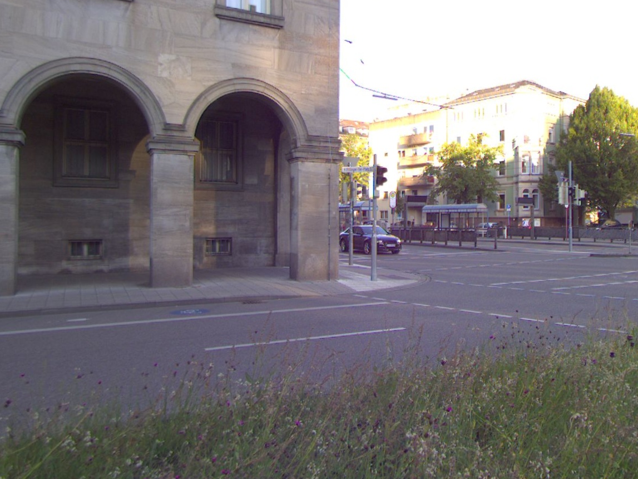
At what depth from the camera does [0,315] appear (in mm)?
10678

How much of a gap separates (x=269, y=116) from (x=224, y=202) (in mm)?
3089

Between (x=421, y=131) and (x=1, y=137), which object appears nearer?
(x=1, y=137)

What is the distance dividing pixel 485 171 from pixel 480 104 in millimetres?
13595

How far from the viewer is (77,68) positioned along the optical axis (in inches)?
512

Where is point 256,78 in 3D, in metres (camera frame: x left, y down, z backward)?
(1.60, -4.00, -14.37)

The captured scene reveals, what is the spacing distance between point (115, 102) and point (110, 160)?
1629 mm

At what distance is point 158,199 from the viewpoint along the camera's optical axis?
1362 centimetres

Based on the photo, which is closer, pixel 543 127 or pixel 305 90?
pixel 305 90

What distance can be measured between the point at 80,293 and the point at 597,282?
1222 centimetres

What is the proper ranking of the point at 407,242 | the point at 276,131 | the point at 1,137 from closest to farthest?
the point at 1,137 → the point at 276,131 → the point at 407,242

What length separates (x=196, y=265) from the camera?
1706cm

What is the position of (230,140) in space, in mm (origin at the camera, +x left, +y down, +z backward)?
(2785, -3039, -17896)

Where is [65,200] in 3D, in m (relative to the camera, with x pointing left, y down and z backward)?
(6.86, -1.04, -16.08)

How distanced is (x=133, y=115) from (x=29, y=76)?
13.7 ft

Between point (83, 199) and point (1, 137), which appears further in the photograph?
point (83, 199)

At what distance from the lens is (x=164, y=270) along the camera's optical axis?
13.8 m

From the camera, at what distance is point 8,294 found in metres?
12.0

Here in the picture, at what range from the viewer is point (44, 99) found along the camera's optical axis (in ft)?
51.7

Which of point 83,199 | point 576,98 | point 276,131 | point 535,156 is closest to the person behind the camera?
point 83,199

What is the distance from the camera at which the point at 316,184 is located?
15.1 metres

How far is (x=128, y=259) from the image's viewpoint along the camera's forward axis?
54.9 ft

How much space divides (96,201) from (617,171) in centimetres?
4891
